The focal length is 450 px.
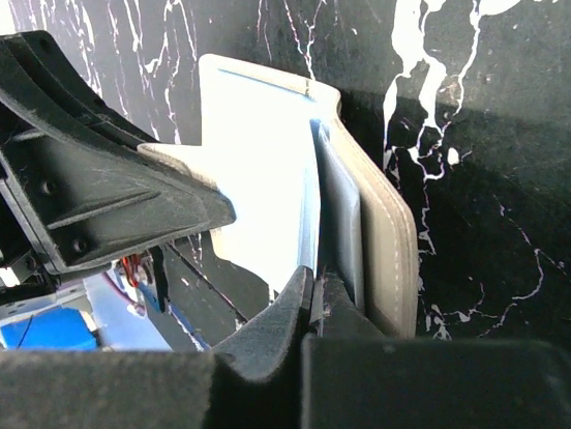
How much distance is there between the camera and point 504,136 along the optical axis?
0.109m

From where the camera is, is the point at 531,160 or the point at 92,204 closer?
the point at 531,160

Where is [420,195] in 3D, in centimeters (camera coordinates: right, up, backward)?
(4.3, 0.6, -13.7)

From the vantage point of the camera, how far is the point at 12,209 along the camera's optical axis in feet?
0.667

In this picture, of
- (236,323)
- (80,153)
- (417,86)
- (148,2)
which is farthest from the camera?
(236,323)

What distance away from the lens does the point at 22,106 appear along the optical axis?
0.186 m

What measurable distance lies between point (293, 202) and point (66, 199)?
0.340ft

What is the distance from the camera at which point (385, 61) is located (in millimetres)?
134

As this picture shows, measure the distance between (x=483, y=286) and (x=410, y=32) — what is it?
7.6 cm

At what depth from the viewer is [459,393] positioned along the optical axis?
0.098ft

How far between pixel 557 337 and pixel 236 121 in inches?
5.60

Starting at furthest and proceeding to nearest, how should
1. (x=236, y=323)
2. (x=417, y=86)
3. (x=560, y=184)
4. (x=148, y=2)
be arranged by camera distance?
(x=236, y=323) > (x=148, y=2) > (x=417, y=86) > (x=560, y=184)

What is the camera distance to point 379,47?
0.440 feet

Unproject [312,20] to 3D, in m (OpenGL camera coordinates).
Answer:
(0.010, 0.066, -0.154)

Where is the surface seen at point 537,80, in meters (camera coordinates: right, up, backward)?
(0.059, 0.031, -0.099)

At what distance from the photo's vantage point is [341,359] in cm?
3.3

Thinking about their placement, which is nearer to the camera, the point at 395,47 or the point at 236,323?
the point at 395,47

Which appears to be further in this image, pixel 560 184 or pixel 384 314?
pixel 384 314

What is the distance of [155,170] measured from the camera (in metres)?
0.205

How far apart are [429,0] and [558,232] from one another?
0.226 feet

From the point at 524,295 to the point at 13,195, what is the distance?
19.9 cm

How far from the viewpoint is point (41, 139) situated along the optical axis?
0.658 feet

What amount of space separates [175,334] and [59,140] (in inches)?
10.12
